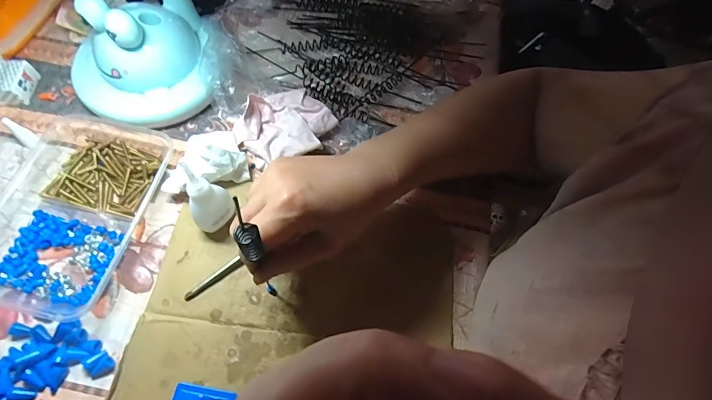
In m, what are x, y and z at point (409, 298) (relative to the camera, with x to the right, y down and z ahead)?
(0.045, 0.084, 0.331)

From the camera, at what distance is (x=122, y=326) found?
0.303 metres

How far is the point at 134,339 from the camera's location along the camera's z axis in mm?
299

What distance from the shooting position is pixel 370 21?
45.9 cm

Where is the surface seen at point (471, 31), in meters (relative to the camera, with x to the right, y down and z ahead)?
(0.138, -0.202, 0.465)

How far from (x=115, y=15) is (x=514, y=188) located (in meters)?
0.371

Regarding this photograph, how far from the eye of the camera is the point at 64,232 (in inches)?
12.93

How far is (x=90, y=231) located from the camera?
0.332 m

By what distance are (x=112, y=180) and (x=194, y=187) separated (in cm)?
12.5

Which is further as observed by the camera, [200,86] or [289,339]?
[200,86]

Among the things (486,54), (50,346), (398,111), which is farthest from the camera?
(486,54)

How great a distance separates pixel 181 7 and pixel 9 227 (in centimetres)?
25.3

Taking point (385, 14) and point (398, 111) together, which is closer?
point (398, 111)

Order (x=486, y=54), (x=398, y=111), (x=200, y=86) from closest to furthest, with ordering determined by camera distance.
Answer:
(x=200, y=86), (x=398, y=111), (x=486, y=54)

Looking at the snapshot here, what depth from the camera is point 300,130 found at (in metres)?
0.363

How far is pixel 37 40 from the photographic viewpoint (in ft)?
1.418

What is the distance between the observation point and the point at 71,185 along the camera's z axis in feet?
1.126

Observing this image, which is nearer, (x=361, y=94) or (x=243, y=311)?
(x=243, y=311)

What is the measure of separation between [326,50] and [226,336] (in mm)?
314

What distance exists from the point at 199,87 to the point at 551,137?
1.063 feet

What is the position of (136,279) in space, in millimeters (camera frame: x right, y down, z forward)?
(-182, 65, 320)

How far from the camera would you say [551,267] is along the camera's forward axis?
258mm

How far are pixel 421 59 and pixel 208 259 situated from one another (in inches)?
12.26
